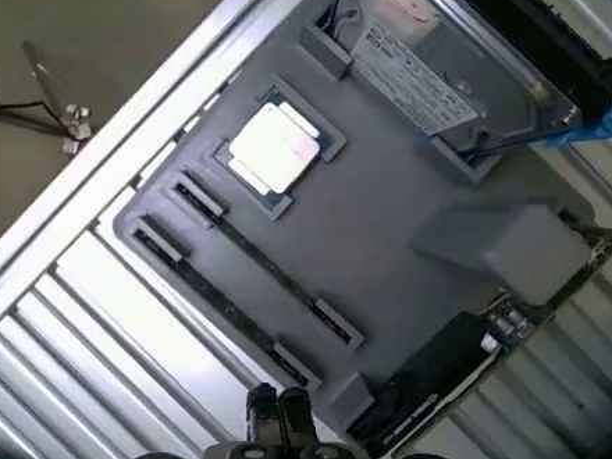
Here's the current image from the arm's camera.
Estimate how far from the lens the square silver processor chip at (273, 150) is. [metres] approx. 0.313 m
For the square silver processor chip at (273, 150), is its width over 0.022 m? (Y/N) Y
